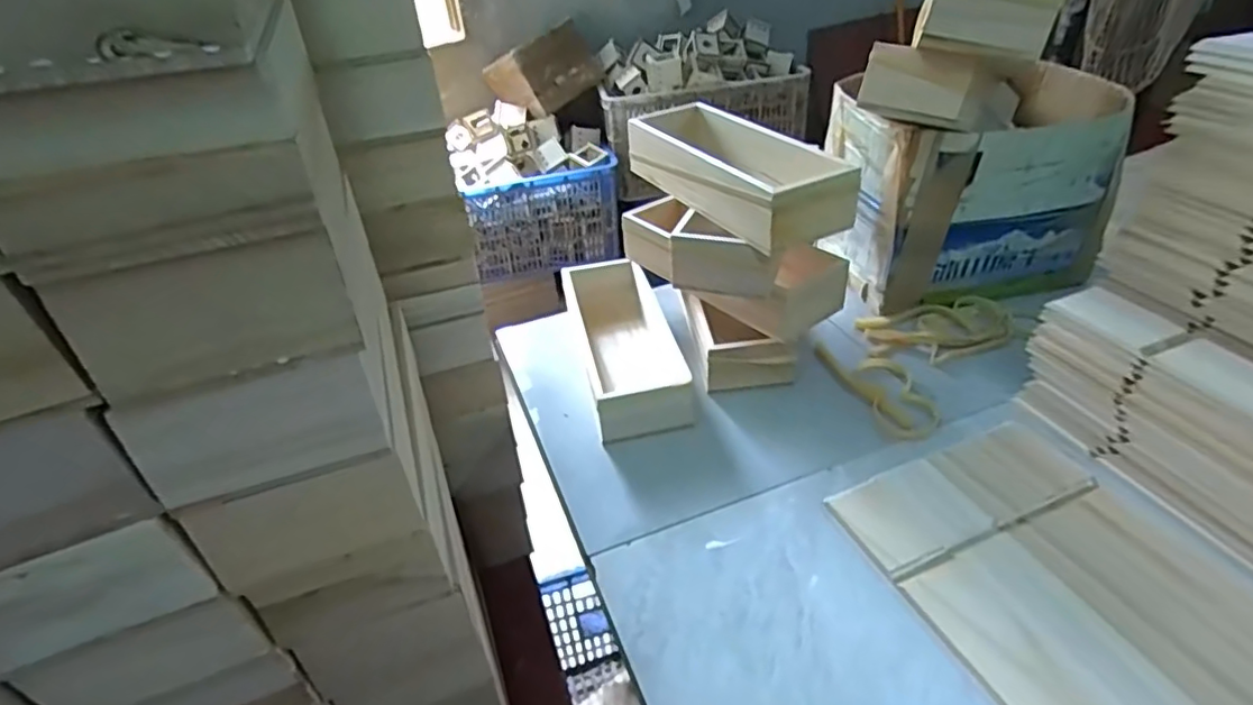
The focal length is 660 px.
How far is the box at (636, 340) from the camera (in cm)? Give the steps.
Endpoints: (606, 261), (652, 434)
Actual span: about 21.6 cm
Apparent span = sqrt((652 - 606)^2 + (434 - 261)^2) = 179 px
Distance = focal length * actual span / apparent span = 660 * 21.6 / 179 = 79.6 cm
